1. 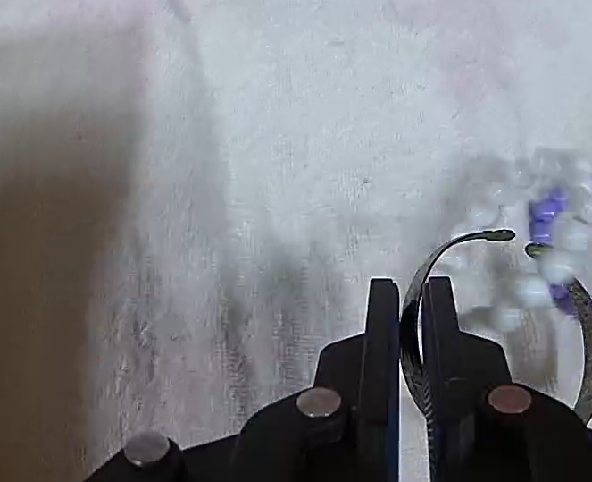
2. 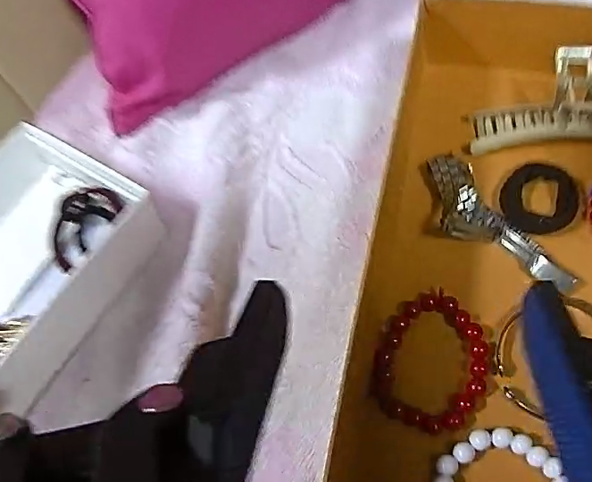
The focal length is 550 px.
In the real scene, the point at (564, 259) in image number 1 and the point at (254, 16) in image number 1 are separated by 6.2 in, point to point.
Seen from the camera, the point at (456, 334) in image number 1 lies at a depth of 3.9 in.
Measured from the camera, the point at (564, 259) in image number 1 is 6.6 in away.
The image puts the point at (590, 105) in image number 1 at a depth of 7.8 in.
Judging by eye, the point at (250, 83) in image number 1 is 8.1 in from the camera.
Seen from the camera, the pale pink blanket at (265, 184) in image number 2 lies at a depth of 12.9 in.
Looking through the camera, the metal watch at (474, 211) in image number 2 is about 11.1 in away.
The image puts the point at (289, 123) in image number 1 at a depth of 7.8 in.
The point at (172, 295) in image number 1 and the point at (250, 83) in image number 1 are 3.4 in apart.
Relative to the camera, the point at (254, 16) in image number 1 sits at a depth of 8.6 in.
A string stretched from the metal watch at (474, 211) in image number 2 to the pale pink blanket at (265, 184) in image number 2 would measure 4.9 in.
